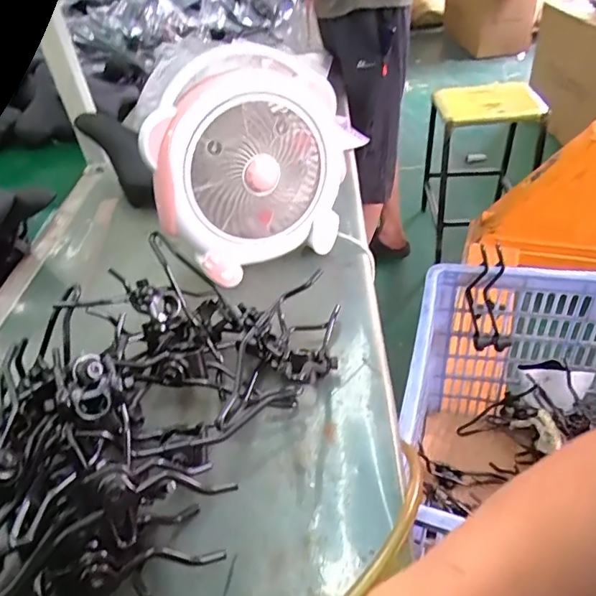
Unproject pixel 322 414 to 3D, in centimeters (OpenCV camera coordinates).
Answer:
(2.6, 12.0, 52.2)

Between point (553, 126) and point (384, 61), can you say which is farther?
point (553, 126)

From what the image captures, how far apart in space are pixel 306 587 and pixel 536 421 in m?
0.708

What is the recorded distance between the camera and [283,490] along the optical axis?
18.22 inches

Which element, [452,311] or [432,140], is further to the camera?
[432,140]

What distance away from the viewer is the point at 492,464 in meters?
1.020

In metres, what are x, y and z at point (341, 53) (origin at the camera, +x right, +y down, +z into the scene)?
(0.107, -0.600, 1.242)

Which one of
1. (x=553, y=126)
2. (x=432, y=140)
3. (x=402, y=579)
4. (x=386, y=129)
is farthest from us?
(x=553, y=126)

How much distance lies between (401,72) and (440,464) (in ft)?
3.031

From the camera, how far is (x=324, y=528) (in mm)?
429

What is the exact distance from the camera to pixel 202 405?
0.544 meters

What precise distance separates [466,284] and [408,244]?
1048 millimetres

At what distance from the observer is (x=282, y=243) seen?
2.225ft

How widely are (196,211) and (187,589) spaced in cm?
40.1

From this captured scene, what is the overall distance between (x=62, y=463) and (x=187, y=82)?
1.342 feet

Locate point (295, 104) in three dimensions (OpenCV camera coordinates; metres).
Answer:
(-0.003, -0.232, 0.607)

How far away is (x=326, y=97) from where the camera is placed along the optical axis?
0.669 meters

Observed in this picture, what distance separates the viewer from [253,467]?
0.484 meters

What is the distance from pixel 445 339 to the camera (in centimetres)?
100.8

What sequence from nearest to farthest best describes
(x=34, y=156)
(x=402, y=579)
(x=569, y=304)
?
1. (x=402, y=579)
2. (x=569, y=304)
3. (x=34, y=156)

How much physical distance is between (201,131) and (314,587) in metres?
0.471

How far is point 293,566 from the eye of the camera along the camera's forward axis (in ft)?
1.342

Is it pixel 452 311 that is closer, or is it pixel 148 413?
pixel 148 413
